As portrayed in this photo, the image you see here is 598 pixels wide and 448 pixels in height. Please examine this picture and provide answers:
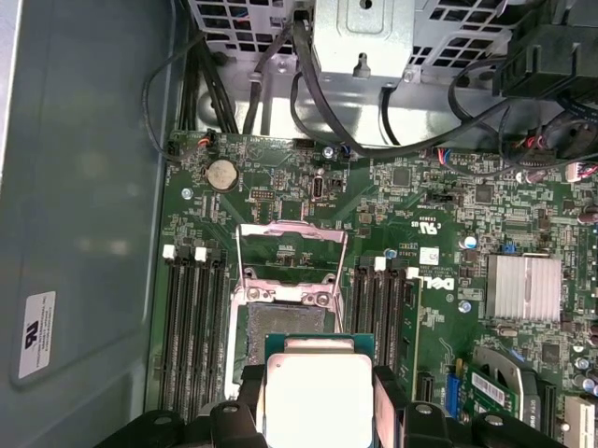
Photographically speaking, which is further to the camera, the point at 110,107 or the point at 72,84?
the point at 110,107

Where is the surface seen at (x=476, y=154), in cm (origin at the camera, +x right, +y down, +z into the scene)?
(12.6, -5.1, 25.8)

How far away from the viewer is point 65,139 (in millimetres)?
143

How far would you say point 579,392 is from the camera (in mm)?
248

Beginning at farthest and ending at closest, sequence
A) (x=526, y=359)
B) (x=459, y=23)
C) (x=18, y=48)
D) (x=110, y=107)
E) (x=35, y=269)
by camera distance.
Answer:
(x=526, y=359) > (x=459, y=23) > (x=110, y=107) > (x=35, y=269) > (x=18, y=48)

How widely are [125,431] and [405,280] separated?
0.188 meters

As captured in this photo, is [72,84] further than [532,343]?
No

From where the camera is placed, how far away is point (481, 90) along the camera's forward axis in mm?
274

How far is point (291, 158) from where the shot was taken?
25.6cm

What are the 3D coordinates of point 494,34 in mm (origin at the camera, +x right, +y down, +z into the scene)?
(120, -117, 222)

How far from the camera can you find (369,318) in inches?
9.71

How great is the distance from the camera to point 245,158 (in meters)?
0.256

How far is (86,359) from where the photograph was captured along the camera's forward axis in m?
0.177

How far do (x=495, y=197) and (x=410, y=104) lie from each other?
9.0 centimetres

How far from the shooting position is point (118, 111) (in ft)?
0.612

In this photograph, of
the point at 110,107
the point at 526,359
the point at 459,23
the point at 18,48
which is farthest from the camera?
the point at 526,359

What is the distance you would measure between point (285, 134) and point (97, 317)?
0.553 feet

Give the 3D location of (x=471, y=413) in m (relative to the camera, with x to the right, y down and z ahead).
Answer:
(0.104, 0.111, 0.218)

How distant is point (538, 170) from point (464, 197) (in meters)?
0.050

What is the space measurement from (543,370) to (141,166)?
29.4cm

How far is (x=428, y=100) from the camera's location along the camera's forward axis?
0.274 m

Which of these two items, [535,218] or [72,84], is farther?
[535,218]

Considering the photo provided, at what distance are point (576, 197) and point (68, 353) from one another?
320 mm
